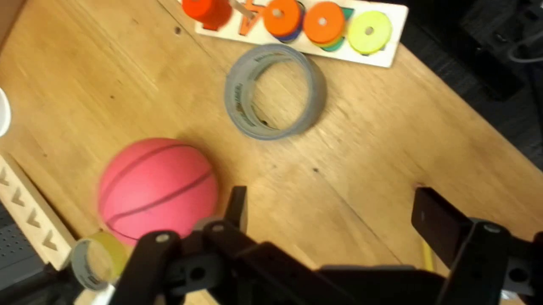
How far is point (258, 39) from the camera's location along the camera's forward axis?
32.8 cm

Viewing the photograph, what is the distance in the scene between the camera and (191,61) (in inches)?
14.60

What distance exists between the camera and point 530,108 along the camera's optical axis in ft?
3.240

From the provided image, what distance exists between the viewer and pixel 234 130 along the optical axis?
14.24 inches

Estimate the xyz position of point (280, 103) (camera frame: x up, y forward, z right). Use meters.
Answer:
(0.055, 0.337, 0.008)

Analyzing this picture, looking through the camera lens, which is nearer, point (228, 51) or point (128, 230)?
point (128, 230)

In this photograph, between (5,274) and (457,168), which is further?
(5,274)

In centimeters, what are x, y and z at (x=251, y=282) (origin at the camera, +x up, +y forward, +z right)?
(-3.8, 9.3, -0.6)

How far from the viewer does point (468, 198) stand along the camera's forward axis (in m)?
0.284

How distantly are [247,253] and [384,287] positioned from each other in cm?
4.0

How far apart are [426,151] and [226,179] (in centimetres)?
21.8

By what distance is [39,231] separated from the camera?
48.2cm

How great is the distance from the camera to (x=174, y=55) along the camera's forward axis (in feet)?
1.241

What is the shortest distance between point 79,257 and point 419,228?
48.5 centimetres

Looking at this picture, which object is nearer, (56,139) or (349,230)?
(349,230)

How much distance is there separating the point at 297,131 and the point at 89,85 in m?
0.318

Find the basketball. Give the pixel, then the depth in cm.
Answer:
(156, 186), 28.8 cm

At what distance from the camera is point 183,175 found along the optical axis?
30.1 cm
